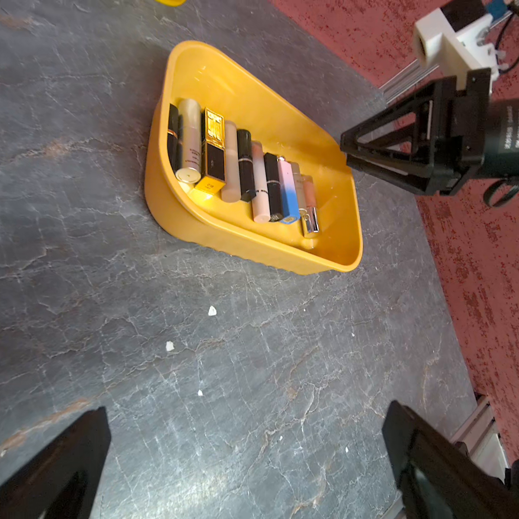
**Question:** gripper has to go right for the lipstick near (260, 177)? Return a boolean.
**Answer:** true

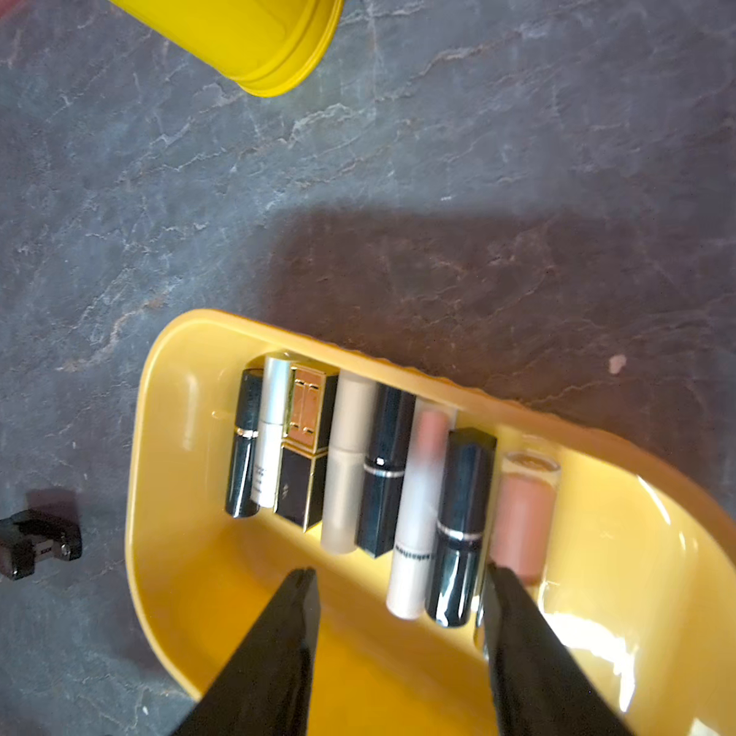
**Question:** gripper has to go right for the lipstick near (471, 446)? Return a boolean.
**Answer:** true

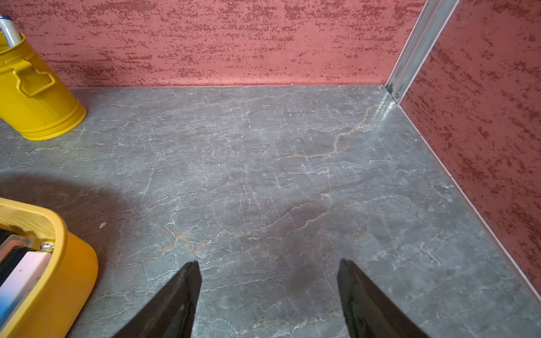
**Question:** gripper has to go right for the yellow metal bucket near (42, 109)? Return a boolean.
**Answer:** false

